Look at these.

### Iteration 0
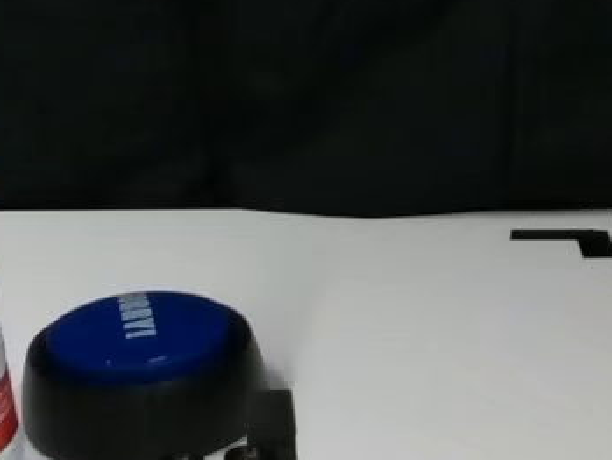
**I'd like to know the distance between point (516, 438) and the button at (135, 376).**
Looks like 126 millimeters.

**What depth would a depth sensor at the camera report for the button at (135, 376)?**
Its depth is about 338 millimeters.


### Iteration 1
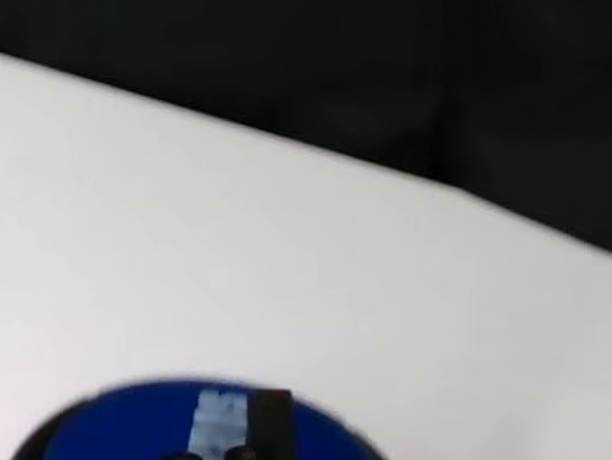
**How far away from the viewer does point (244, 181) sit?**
Point (244, 181) sits about 410 millimeters away.

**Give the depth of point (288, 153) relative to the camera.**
It's roughly 439 millimeters from the lens.

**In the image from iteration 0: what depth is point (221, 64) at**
The depth is 589 millimeters.

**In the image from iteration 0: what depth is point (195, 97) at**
Maybe 609 millimeters.

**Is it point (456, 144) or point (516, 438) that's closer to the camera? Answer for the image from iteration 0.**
Point (516, 438), I think.

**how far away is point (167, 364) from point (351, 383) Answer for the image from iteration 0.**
It comes to 83 millimeters.

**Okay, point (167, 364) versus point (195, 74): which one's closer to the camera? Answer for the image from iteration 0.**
Point (167, 364) is closest.

